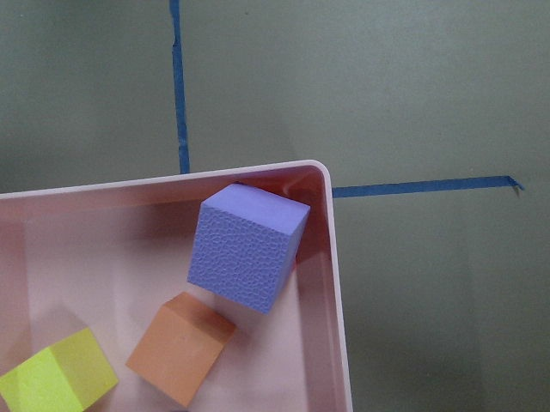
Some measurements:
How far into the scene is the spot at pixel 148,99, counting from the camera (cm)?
40.7

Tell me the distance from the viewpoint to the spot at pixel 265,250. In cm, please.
27.6

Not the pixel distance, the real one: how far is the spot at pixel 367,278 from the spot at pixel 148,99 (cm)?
28.3

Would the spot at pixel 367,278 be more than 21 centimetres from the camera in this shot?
yes

